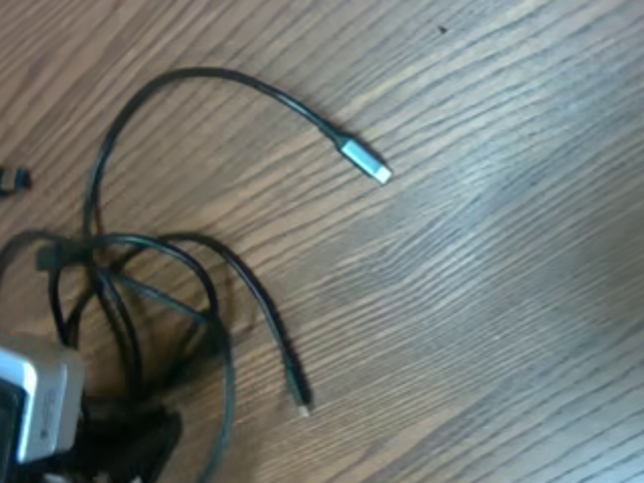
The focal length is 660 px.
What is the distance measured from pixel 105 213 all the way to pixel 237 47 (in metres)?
0.124

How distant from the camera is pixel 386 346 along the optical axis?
350mm

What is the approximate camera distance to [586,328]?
0.312 m

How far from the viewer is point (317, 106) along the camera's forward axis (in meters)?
0.346

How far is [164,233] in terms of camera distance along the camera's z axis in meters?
0.387

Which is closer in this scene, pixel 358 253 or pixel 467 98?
pixel 467 98

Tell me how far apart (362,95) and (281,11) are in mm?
61

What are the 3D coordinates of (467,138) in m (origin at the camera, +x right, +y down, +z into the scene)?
(0.073, -0.051, 0.321)

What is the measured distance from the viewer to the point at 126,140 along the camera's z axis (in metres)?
0.388

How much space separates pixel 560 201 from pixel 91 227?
26.6cm

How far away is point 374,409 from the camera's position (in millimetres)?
357

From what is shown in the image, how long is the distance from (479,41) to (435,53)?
0.88 inches

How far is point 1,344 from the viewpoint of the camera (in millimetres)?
269

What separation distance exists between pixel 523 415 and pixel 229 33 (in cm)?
25.3

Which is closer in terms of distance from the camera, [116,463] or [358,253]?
[116,463]

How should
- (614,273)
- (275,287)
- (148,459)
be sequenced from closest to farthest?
1. (614,273)
2. (148,459)
3. (275,287)

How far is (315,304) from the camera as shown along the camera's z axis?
1.182 feet

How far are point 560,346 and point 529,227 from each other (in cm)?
6.3

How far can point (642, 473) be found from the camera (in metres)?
0.310

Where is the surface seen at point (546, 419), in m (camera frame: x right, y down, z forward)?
(0.116, 0.092, 0.324)

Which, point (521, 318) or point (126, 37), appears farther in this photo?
point (126, 37)

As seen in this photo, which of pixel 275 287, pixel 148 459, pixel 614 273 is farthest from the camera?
pixel 275 287

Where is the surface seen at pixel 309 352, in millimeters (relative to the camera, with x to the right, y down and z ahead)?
(-5, 62, 366)
